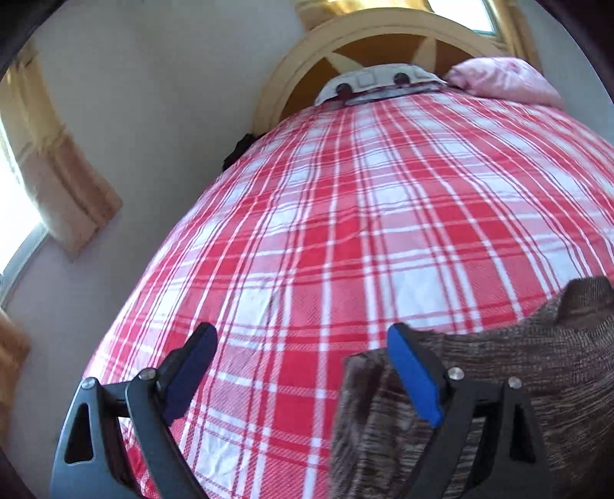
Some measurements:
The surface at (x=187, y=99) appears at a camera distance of 130.1 centimeters.
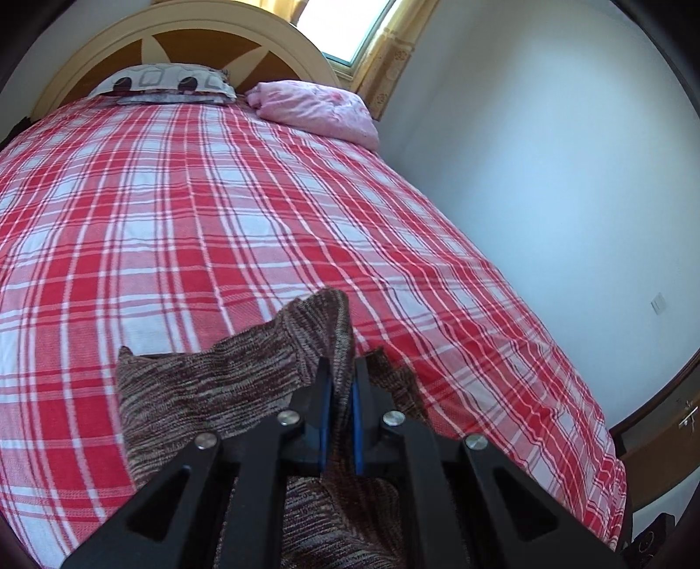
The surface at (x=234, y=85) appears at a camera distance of 93.7 centimeters.
